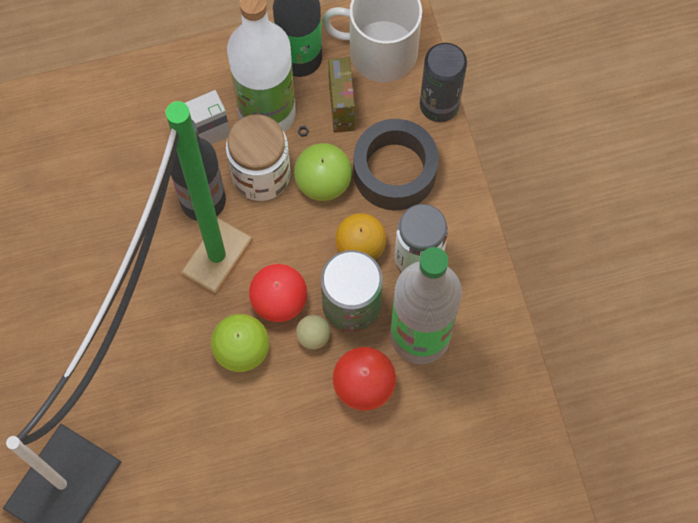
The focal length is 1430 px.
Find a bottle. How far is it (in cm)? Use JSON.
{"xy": [425, 308], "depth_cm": 158.7}
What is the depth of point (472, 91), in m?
2.868
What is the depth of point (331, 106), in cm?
188.8
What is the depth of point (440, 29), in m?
2.911
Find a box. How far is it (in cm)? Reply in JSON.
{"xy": [342, 94], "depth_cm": 181.3}
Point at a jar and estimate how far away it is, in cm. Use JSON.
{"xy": [258, 157], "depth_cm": 174.6}
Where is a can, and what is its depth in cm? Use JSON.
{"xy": [443, 81], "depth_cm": 176.5}
